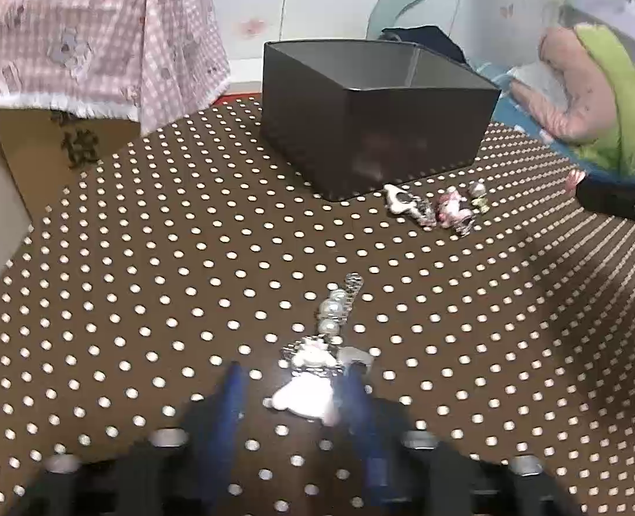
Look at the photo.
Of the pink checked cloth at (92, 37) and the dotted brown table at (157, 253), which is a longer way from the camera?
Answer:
pink checked cloth
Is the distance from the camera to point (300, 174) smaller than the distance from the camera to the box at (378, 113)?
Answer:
No.
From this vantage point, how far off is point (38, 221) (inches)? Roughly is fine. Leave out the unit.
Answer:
7
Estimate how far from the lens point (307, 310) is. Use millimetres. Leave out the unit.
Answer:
152
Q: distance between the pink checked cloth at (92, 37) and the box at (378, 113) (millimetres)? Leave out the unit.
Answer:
646
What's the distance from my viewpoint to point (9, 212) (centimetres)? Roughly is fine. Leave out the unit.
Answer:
66
